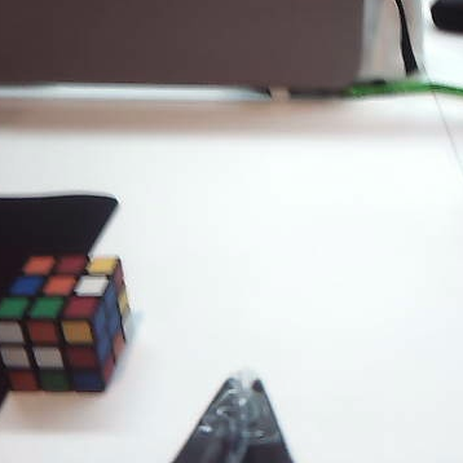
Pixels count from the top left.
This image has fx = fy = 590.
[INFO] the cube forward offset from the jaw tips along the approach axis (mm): 162
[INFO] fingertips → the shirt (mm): Not in frame.
